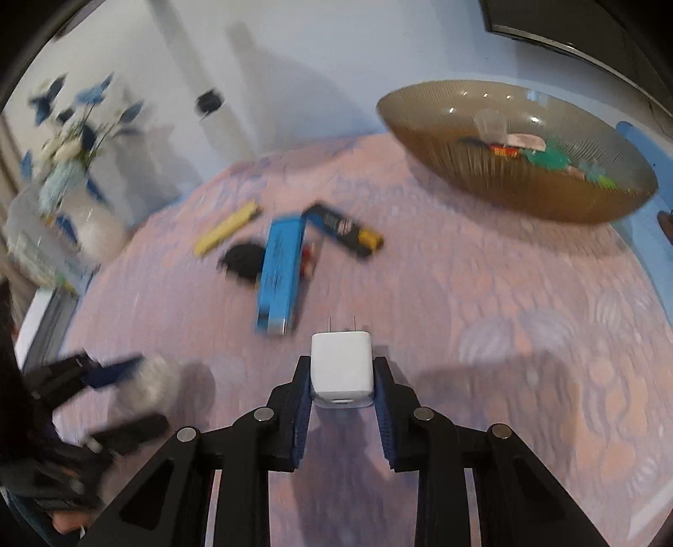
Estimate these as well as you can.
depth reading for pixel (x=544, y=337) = 10.5cm.
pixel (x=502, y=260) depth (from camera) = 14.0cm.
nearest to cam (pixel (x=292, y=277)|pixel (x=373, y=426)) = Pixel (x=373, y=426).
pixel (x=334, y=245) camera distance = 18.9cm.
